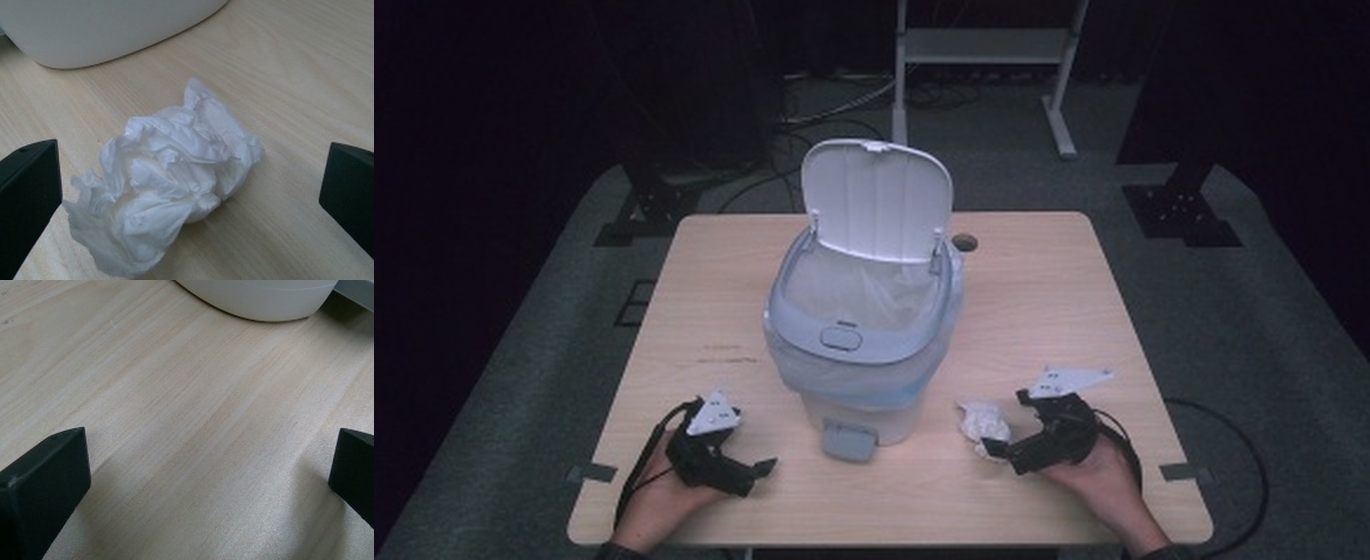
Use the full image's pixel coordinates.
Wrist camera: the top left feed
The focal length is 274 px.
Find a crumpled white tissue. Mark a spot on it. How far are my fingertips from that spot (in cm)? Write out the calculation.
Where the fingertips would meet: pixel (184, 145), depth ≈ 11.2 cm
Crumpled white tissue: pixel (167, 178), depth ≈ 9.6 cm
Ahead = object depth - fingertip depth = 9.6 - 11.2 = -1.6 cm
Right of the fingertips ≈ -0.7 cm
Down from the fingertips ≈ 1.1 cm
Total distance = sqrt(ahead^2 + right^2 + down^2) = sqrt((-1.6)^2 + (-0.7)^2 + 1.1^2) = 2.1 cm
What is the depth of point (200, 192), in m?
0.10
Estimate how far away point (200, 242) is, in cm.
12.0
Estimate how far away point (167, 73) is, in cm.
17.4
